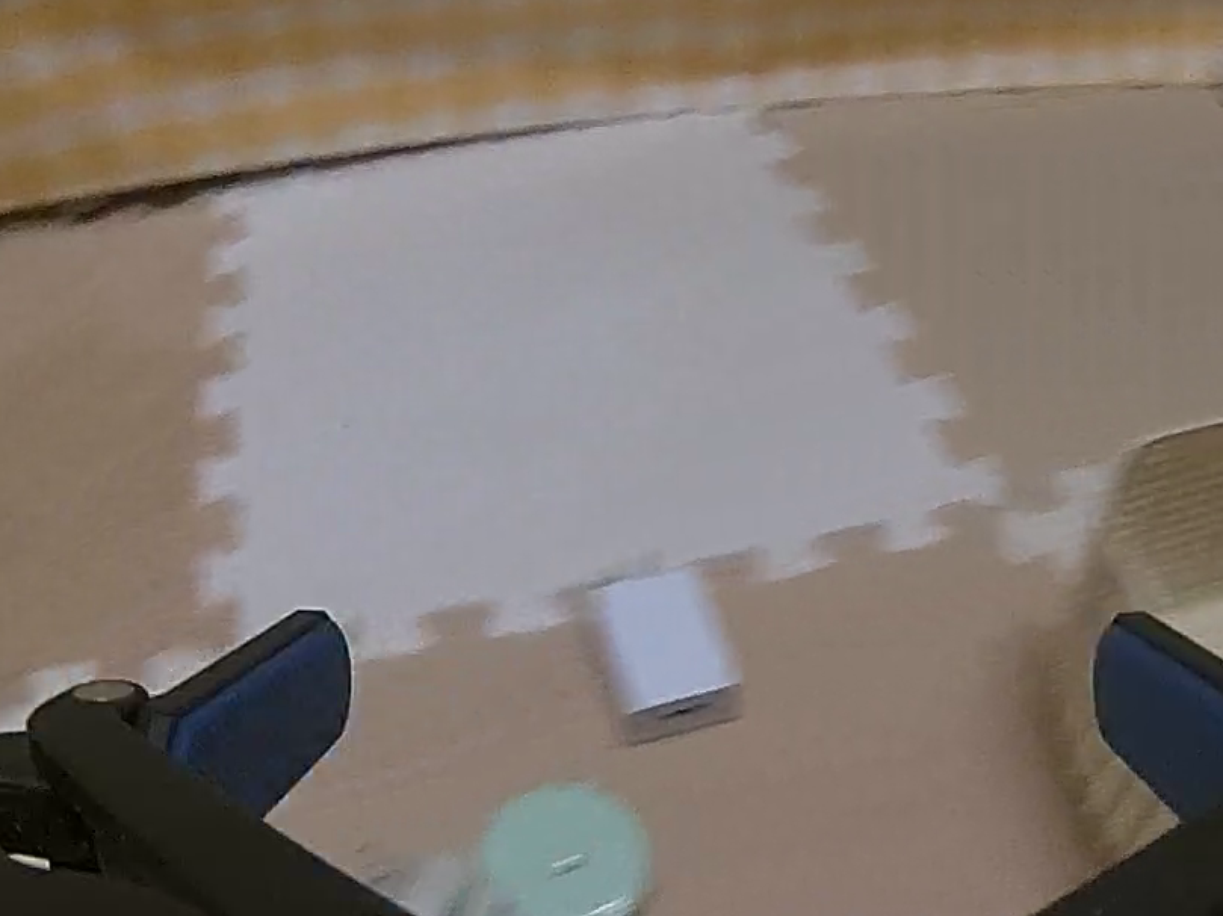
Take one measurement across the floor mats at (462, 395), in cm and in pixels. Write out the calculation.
Physical size ≈ 28.6 cm
Edges: (229, 438), (892, 316)
Size in pixels = √((892 − 229)² + (438 − 316)²) = 674 px
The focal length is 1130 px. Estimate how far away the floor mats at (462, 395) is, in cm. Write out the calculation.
Distance = focal length × physical size / size in pixels = 1130 × 28.6 / 674 = 47.9 cm
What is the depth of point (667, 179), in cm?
56.0
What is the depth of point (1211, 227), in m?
0.561
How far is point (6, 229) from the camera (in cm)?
50.8
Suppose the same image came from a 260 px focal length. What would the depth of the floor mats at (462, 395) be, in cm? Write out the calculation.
Distance = focal length × physical size / size in pixels = 260 × 28.6 / 674 = 11.0 cm
